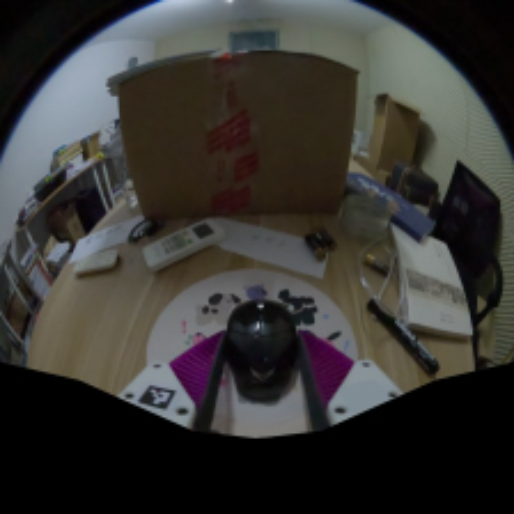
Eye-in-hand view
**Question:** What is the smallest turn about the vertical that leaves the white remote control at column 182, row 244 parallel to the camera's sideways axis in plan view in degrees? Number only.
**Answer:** 38

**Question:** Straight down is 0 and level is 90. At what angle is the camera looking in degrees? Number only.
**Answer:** 47

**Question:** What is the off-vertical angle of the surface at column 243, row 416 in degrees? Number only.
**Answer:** 78

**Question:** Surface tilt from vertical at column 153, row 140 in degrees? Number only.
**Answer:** 1

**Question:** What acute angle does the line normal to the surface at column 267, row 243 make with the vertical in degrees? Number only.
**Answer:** 1

